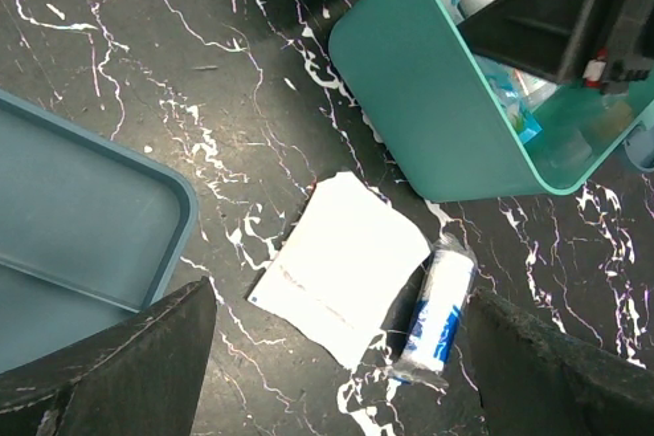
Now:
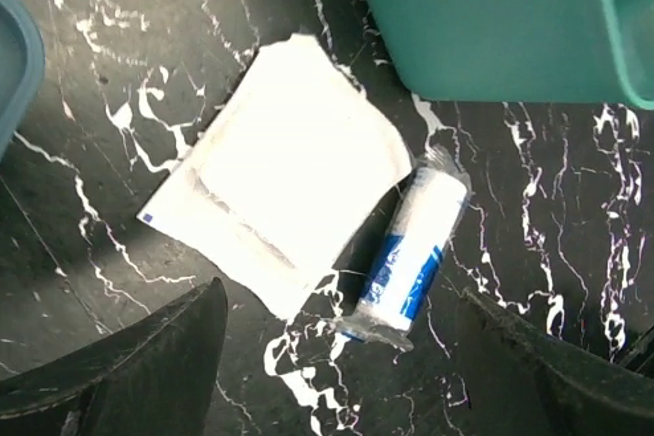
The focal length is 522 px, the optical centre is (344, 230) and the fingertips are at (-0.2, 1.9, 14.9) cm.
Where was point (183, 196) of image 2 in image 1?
[275, 283]
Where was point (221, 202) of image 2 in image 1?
[300, 285]
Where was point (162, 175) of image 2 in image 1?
[261, 271]
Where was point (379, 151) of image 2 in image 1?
[406, 241]
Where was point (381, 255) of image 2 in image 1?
[415, 315]
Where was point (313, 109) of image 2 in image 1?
[355, 218]
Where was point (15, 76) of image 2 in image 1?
[178, 219]
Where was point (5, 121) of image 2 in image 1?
[178, 245]
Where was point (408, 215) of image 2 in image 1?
[431, 284]
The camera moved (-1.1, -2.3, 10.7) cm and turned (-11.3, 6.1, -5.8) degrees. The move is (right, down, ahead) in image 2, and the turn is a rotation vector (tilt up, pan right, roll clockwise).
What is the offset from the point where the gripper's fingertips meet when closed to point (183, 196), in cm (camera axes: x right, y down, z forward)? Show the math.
Same point in image 1: (275, 283)
Lens distortion: small
Without the rotation = (275, 283) rotated by (11.3, -6.1, 5.8) degrees = (217, 170)
Shift in x = 217 - 183 = 34 px
Pixels from centre = 217 - 344 = -127 px
Depth = (focal length * move right - pixels from centre * move ahead) / shift = (522 * (-1.1) - (-127) * 10.7) / 34 = (-574.2 - (-1358.9)) / 34 = 784.7 / 34 = 23.1 cm
Right of the camera = (x - centre x) * depth / focal length = (183 - 344) * 23.1 / 522 = -7.1 cm
Down from the camera = (y - centre y) * depth / focal length = (196 - 230) * 23.1 / 522 = -1.5 cm
Offset = (right, down, depth) - fingertips = (-7.1, -1.5, 23.1) - (-0.2, 1.9, 14.9) = (-6.9, -3.4, 8.2) cm
Between the fingers? no
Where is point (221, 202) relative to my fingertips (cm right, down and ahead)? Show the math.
Same point in image 1: (300, 285)
Lens distortion: small
Without the rotation = (300, 285) rotated by (11.3, -6.1, 5.8) degrees = (243, 174)
Shift in y = 174 - 202 = -28 px
Pixels from centre = 174 - 230 = -56 px
Depth = (focal length * move down - pixels from centre * move ahead) / shift = (522 * (-2.3) - (-56) * 10.7) / (-28) = (-1200.6 - (-599.2)) / (-28) = -601.4 / (-28) = 21.5 cm
Right of the camera = (x - centre x) * depth / focal length = (221 - 344) * 21.5 / 522 = -5.1 cm
Down from the camera = (y - centre y) * depth / focal length = (202 - 230) * 21.5 / 522 = -1.2 cm
Offset = (right, down, depth) - fingertips = (-5.1, -1.2, 21.5) - (-0.2, 1.9, 14.9) = (-4.9, -3.1, 6.6) cm
Between the fingers? no
